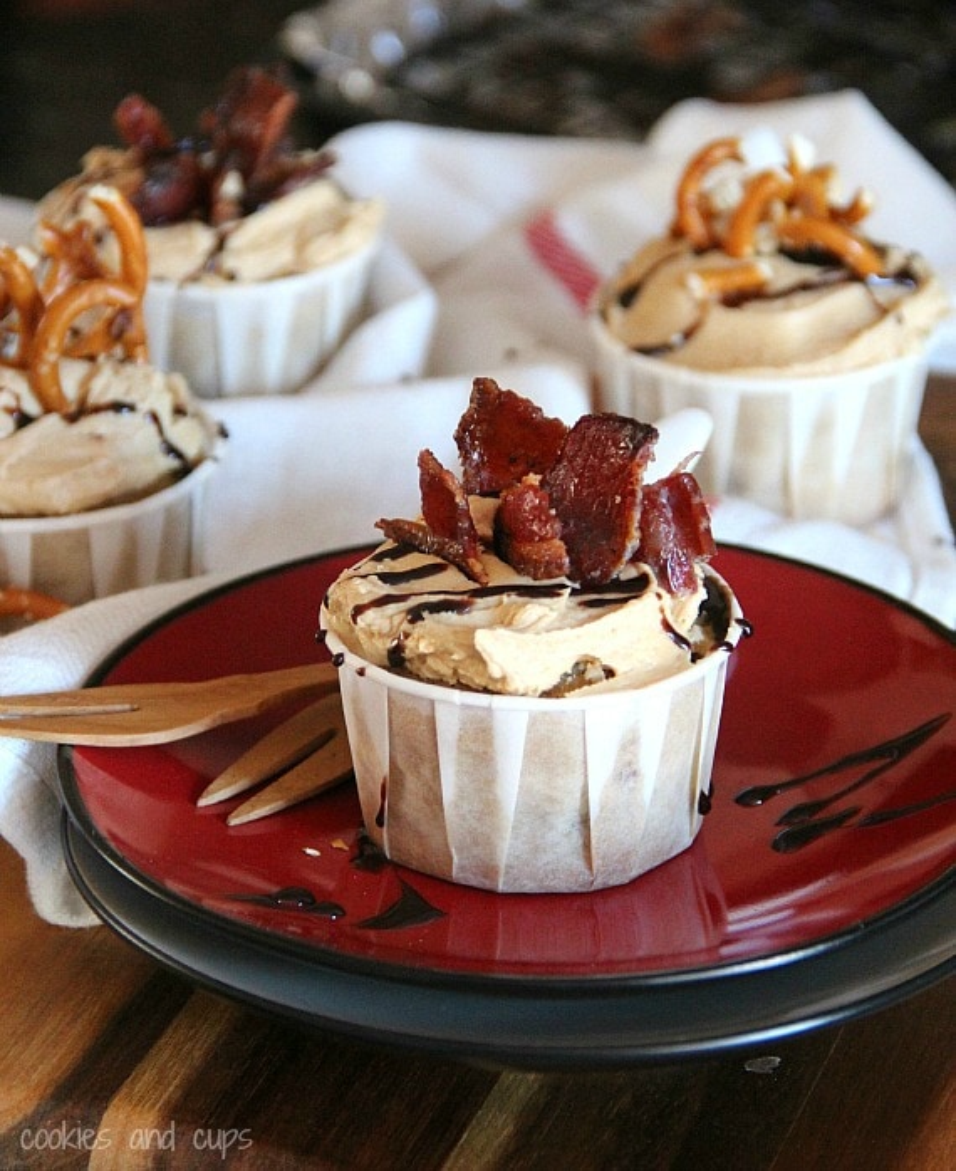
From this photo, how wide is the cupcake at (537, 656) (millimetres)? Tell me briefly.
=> A grasp on the cupcake at (537, 656) requires a jaw opening of about 69 mm.
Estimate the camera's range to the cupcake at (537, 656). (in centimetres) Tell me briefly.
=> The depth of the cupcake at (537, 656) is 39.3 cm.
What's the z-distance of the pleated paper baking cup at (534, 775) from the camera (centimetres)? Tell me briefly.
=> The distance from the camera to the pleated paper baking cup at (534, 775) is 40.0 cm.
